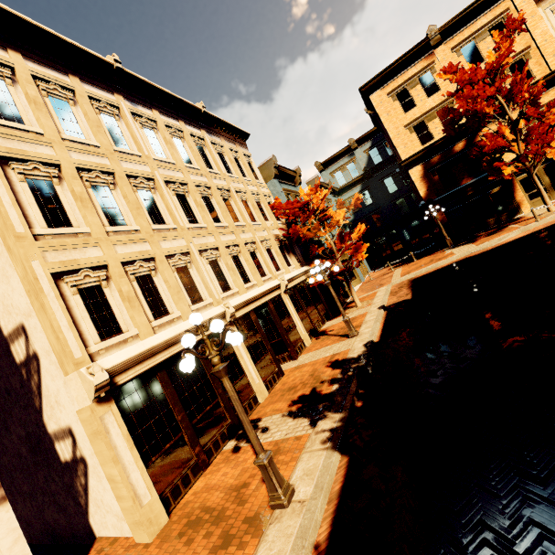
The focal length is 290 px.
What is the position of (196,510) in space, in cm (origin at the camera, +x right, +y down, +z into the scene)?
(-172, 493, 625)

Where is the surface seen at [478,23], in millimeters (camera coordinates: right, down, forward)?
(14427, -18229, 20855)

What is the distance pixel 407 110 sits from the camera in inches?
930

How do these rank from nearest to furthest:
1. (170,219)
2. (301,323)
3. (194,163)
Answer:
(170,219) → (194,163) → (301,323)

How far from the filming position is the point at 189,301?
9.72 metres

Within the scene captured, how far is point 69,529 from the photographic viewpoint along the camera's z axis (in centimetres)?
769

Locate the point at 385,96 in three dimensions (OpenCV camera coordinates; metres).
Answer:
(8.90, -14.92, 23.97)

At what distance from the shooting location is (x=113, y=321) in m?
7.36

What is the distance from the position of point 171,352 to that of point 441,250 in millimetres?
24577

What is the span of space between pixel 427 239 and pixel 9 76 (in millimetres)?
37759

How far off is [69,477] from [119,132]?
10628 mm

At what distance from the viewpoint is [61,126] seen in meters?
8.43

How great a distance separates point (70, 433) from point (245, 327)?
6.11m

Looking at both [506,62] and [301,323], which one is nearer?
[301,323]

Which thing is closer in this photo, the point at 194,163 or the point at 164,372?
the point at 164,372

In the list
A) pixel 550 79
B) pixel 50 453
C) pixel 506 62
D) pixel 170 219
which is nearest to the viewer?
pixel 50 453

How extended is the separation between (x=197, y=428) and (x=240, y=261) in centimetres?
723

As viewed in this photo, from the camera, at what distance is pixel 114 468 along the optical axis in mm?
5969

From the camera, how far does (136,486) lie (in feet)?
20.3

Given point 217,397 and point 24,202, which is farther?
point 217,397

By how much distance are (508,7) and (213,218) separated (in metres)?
25.5

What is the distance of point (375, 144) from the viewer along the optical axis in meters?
35.1

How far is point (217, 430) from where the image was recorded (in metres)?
8.55
